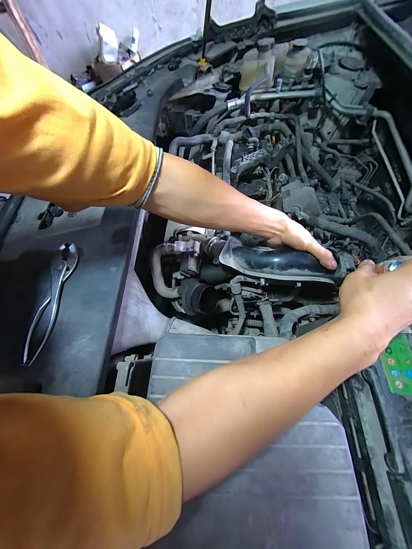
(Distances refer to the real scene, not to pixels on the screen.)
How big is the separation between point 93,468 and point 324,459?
227mm

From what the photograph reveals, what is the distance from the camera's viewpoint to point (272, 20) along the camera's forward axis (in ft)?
1.836

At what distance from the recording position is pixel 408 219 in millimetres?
555

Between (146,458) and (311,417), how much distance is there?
0.188 metres

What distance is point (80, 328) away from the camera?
0.930ft

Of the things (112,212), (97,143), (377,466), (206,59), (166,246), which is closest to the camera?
(97,143)

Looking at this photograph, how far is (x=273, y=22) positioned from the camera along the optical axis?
0.564 meters

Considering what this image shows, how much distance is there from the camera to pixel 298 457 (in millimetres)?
193

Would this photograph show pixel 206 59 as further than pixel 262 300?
Yes

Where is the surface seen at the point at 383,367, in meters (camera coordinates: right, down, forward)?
(0.250, 0.130, 0.255)

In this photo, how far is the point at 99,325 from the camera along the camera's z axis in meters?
0.282

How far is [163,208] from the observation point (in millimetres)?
249

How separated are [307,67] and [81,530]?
0.930m

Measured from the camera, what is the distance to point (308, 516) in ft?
0.575

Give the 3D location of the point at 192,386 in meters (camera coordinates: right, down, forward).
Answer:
(-0.013, 0.109, 0.177)

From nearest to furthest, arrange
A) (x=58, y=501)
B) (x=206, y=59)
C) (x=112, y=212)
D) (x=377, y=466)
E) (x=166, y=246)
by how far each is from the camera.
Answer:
(x=58, y=501) → (x=377, y=466) → (x=112, y=212) → (x=166, y=246) → (x=206, y=59)

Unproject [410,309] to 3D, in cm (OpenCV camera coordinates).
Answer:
(21.0, 3.6, 18.6)

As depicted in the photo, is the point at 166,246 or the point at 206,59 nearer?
the point at 166,246

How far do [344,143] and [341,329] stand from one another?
0.843 metres

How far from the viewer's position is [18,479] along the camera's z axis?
0.093 metres

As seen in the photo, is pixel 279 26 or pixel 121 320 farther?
pixel 279 26

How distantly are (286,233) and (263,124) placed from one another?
488 millimetres

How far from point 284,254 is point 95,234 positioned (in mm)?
365
